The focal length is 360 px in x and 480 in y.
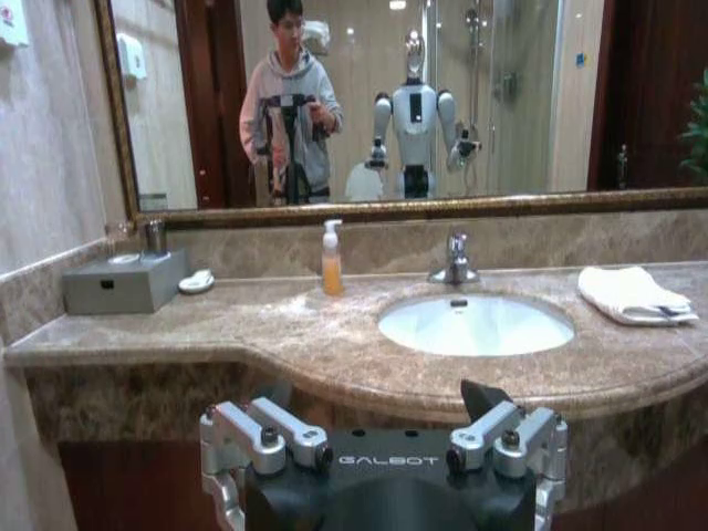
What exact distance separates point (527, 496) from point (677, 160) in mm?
1564

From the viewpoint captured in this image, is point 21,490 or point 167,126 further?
point 167,126

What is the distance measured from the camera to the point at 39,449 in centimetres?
69.7

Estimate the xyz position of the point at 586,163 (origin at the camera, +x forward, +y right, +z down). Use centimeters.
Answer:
(168.1, 107.7, -37.3)

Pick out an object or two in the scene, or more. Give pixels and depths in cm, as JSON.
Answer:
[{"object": "towel", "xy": [633, 293], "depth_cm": 62.6}]

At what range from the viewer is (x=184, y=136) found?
1.223 metres

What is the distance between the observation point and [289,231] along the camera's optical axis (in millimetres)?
853

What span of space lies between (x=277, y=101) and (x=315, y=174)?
0.914ft

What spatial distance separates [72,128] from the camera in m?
0.791

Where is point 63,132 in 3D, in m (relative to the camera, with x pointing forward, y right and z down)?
(0.770, -0.641, -0.221)

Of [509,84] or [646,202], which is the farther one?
[509,84]

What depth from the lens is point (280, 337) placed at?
0.620 metres

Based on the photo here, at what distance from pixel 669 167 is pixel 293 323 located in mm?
1412

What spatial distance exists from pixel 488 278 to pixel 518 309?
0.099m

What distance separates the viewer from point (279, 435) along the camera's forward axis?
0.113 m

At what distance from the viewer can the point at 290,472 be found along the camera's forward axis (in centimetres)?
10.6

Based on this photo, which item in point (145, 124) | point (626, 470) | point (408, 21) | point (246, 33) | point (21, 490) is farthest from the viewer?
point (408, 21)

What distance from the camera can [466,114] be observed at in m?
2.398
